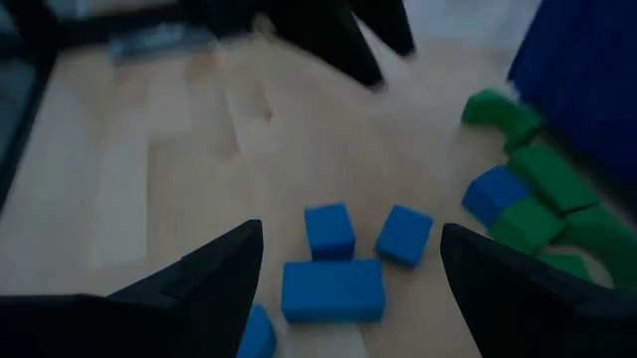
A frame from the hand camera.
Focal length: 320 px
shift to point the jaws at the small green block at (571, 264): right: 155 millimetres, down: 70 millimetres
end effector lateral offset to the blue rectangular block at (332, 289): left: 4 millimetres
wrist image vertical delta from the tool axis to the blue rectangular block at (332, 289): down: 71 millimetres
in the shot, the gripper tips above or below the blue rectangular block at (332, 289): above
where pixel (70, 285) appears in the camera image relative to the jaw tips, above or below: below
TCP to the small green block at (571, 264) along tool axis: 82 millimetres
